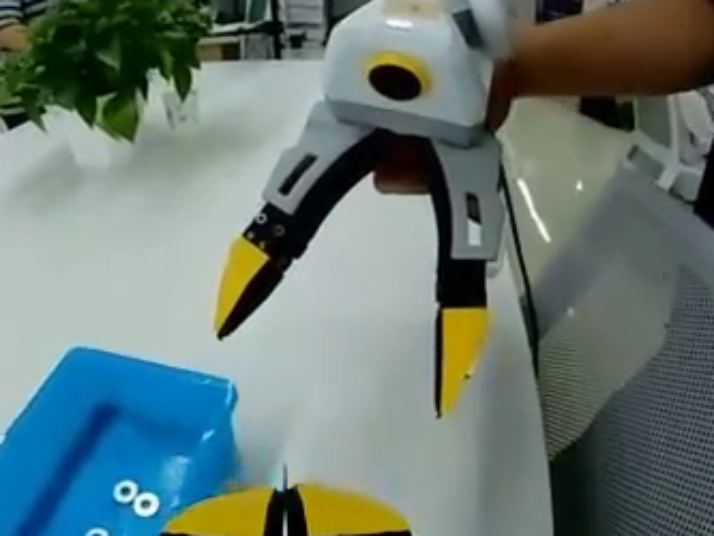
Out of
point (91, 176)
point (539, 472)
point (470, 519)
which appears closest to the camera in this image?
point (470, 519)

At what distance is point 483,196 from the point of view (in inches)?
8.25

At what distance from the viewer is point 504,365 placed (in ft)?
1.135

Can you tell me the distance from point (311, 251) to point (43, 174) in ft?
1.807

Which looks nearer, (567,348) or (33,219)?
(567,348)

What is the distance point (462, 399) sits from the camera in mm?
315

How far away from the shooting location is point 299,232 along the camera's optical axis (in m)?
0.223

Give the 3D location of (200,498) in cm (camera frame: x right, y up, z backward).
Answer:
(-8.0, -12.3, -20.9)

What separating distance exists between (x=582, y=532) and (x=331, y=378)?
0.219 metres

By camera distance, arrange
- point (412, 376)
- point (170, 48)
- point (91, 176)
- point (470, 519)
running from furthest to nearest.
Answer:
point (91, 176), point (170, 48), point (412, 376), point (470, 519)

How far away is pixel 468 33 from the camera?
0.175m

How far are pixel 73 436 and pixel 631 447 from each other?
0.376 meters

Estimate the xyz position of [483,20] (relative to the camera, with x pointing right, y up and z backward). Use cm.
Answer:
(5.7, 10.3, -16.6)

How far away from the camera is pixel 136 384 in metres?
0.257

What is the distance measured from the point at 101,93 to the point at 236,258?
51.6 cm

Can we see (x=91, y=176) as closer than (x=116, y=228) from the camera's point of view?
No

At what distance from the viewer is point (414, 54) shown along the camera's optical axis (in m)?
0.164

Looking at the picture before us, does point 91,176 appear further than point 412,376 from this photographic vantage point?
Yes

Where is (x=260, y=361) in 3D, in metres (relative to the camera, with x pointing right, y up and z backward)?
(-0.072, -0.071, -0.333)

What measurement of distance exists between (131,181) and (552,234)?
7.212ft

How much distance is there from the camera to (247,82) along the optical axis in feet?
4.183

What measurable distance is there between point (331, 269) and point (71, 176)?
506 millimetres

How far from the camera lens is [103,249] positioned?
44.9 cm
